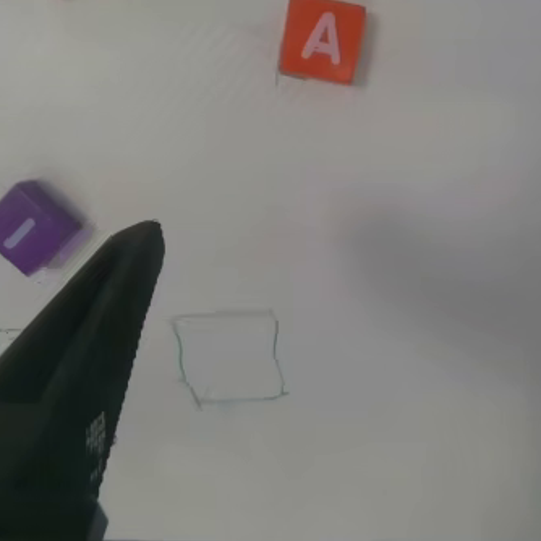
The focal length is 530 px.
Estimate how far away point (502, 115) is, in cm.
23.1
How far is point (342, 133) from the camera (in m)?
0.231
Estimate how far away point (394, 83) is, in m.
0.226
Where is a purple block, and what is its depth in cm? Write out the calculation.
Pixel: (29, 227)
Endpoints: (2, 255), (54, 199)
Size in the image = √((54 − 2)² + (255 − 199)²) = 76 px
Physical size ≈ 3.2 cm
Distance from the camera = focal length × physical size ÷ size in the image = 530 × 3.2 ÷ 76 = 22.3 cm
